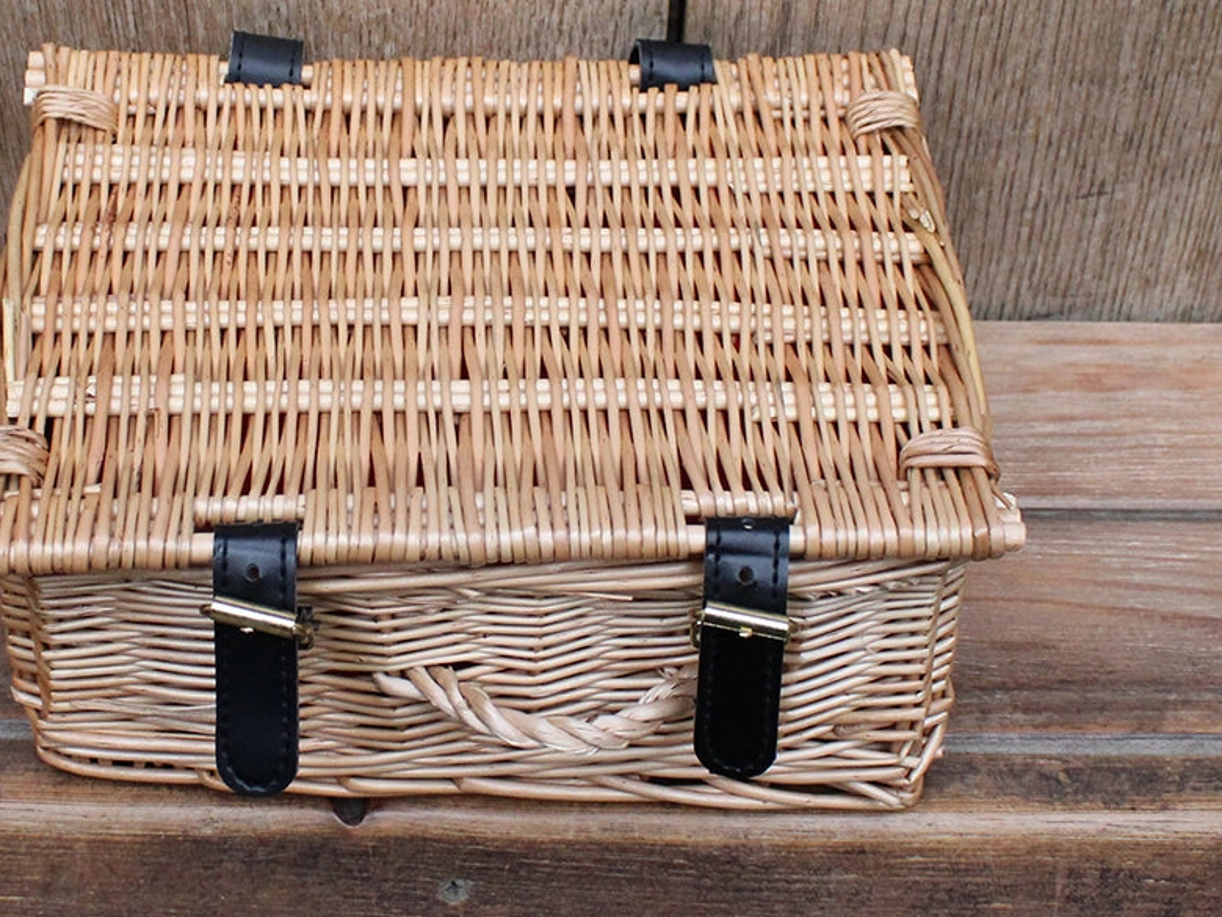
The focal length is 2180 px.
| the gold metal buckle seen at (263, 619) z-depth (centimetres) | 61.9 |
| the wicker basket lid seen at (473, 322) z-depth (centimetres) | 67.8 |
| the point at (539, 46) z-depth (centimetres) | 81.7 |
